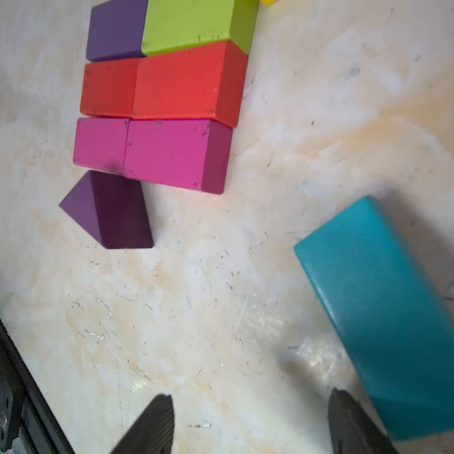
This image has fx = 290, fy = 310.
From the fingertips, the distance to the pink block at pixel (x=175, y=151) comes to 4.1 inches.
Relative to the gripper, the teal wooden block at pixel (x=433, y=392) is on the right.
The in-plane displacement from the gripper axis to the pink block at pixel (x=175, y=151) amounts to 1.4 inches left and 2.6 inches up.
